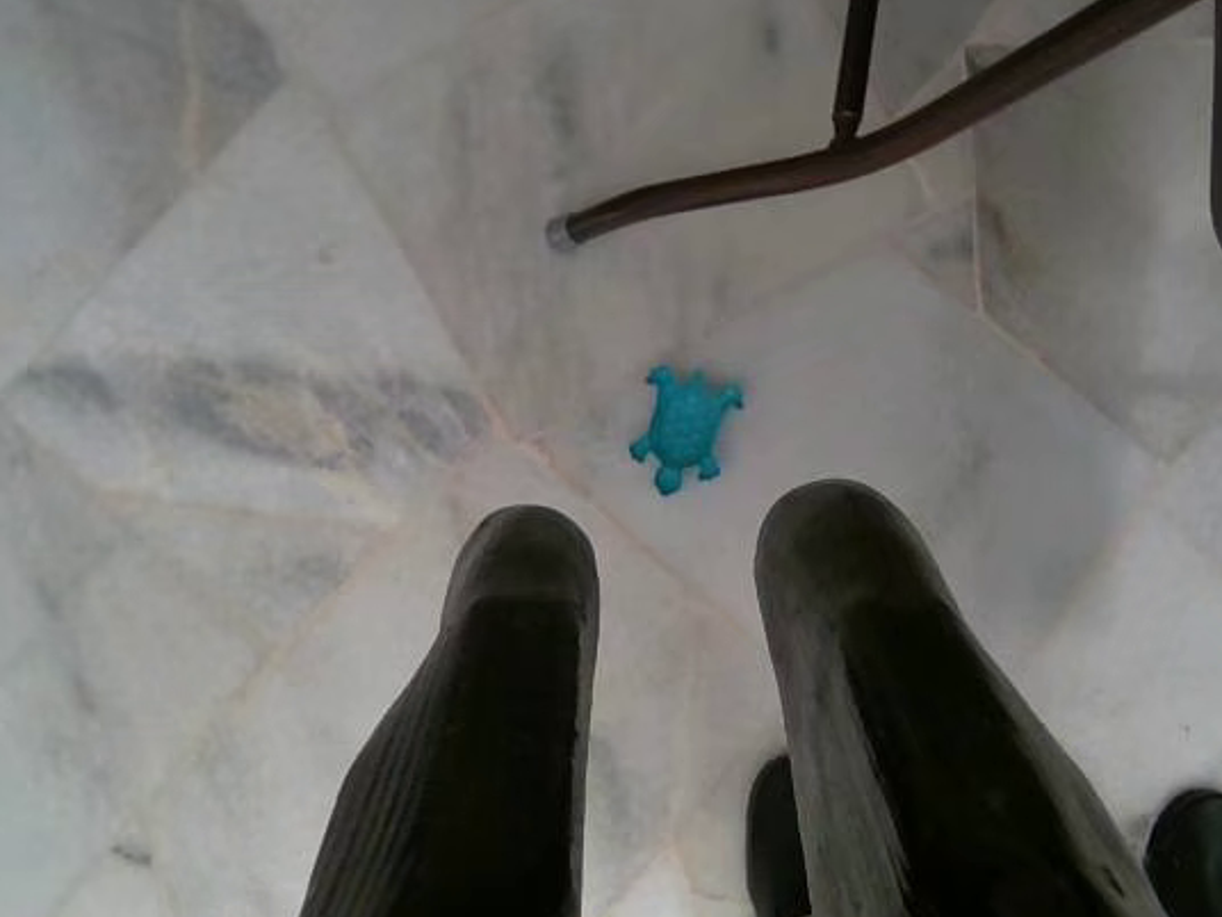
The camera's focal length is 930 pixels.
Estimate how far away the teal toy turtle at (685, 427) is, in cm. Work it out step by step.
Actual size ~ 8.5 cm
Edge pixels: (669, 493), (699, 373)
Size in pixels = sqrt((699 - 669)**2 + (493 - 373)**2) = 124 px
Depth = focal length * actual size / size in pixels = 930 * 8.5 / 124 = 63.8 cm
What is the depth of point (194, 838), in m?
0.636
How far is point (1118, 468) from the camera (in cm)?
61.8
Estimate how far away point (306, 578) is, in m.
0.652
